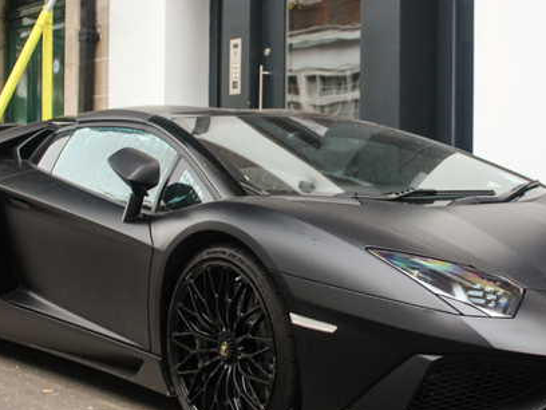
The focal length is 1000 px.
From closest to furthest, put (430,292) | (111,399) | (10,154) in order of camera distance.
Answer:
(430,292) < (111,399) < (10,154)

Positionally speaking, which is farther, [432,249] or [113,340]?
[113,340]

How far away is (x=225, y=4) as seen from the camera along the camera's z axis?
8940 millimetres

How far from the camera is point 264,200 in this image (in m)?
3.24

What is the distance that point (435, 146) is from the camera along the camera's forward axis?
13.7 feet

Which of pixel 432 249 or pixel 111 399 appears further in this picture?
pixel 111 399

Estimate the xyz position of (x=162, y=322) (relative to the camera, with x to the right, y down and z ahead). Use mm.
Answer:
(-378, 402, 3430)

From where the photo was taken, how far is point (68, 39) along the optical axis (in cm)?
1041

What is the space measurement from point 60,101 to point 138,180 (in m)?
7.88

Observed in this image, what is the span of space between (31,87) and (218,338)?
31.4 feet

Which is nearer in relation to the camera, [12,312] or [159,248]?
[159,248]

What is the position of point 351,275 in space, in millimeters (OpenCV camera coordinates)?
(221, 198, 2805)

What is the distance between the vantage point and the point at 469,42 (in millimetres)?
7112

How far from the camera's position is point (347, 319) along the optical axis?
9.12 ft

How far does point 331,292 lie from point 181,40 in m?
6.98

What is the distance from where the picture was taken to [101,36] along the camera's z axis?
33.1 feet

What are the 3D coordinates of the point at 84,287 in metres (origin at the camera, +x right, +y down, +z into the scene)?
(-0.71, 0.31, 3.80)

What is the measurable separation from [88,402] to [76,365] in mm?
742

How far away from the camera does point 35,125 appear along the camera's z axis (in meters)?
4.72

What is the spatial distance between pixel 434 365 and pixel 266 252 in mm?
653

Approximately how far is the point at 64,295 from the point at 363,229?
151cm

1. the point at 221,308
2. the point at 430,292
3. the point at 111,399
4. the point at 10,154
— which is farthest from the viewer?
the point at 10,154

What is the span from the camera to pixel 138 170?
11.4 ft
